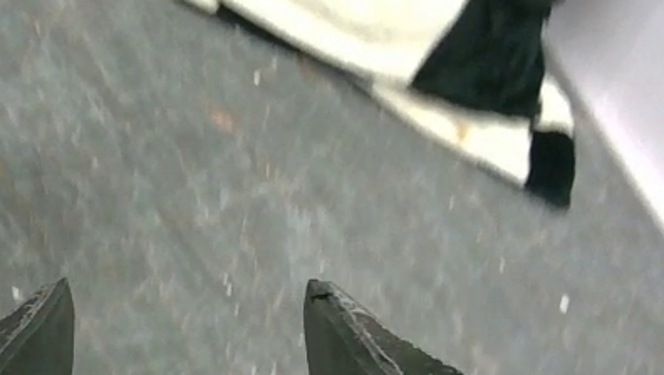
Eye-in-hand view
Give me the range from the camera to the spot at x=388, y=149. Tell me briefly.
The range from the camera to the spot at x=388, y=149 is 0.584 m.

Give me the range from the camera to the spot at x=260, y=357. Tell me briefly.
The range from the camera to the spot at x=260, y=357 is 0.441 m.

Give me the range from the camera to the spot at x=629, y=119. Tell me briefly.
The range from the camera to the spot at x=629, y=119 is 0.725 m.

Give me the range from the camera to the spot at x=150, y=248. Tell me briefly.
The range from the camera to the spot at x=150, y=248 is 0.445 m.

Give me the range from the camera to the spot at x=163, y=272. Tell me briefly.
The range from the camera to the spot at x=163, y=272 is 0.441 m.

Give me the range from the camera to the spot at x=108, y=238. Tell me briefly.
The range from the camera to the spot at x=108, y=238 is 0.435 m.

